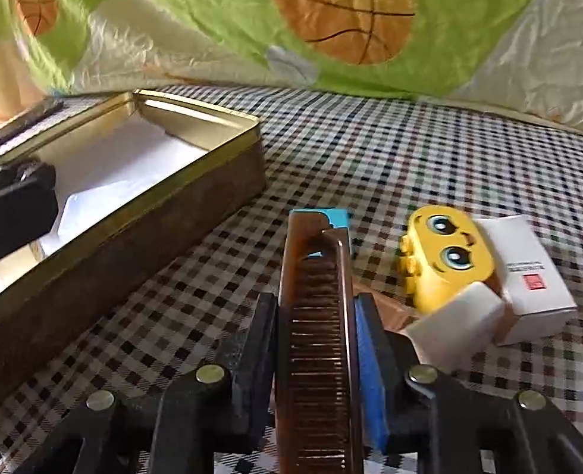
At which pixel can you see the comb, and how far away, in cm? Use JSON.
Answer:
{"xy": [319, 335], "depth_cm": 11.1}

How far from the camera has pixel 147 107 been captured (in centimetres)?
34.2

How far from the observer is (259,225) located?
0.24m

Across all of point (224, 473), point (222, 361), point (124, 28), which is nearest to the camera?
point (222, 361)

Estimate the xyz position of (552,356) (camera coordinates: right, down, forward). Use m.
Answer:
(0.135, 0.066, 0.149)

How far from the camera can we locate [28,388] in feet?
0.49

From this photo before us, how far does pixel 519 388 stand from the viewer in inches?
5.50

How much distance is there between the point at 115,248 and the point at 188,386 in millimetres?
129

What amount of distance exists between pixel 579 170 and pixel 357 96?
0.896 ft

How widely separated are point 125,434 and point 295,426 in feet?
0.16

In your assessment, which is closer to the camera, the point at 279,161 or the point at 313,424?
the point at 313,424

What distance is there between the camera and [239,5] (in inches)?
14.02

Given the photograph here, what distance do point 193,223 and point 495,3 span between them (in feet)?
1.16

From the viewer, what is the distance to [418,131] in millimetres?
338

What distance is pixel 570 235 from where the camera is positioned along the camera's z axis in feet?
0.70

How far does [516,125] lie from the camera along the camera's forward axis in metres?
0.35

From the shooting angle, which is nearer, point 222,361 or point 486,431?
point 486,431

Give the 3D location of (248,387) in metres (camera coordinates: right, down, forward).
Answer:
(-0.010, 0.035, 0.081)
